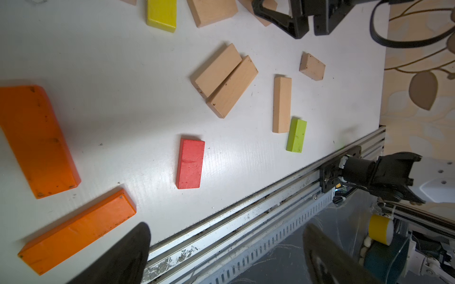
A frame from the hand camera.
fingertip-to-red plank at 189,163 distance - 5 in
